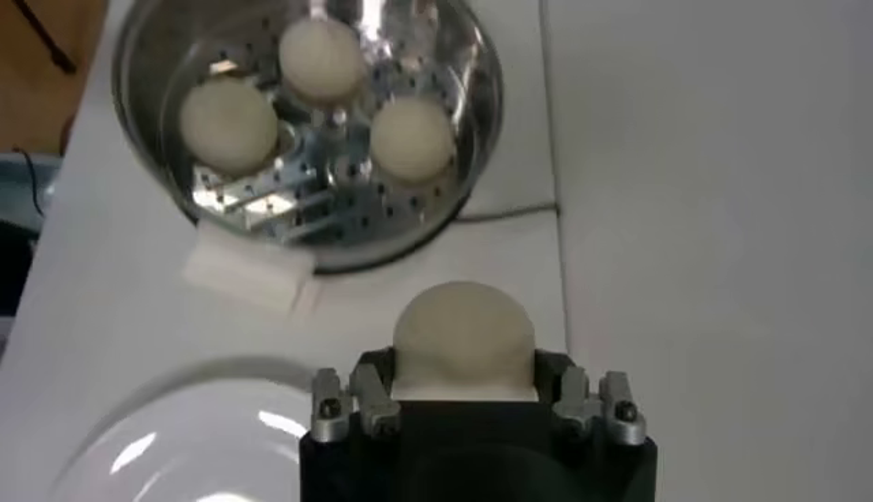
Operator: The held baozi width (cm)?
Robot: approx. 7.0 cm
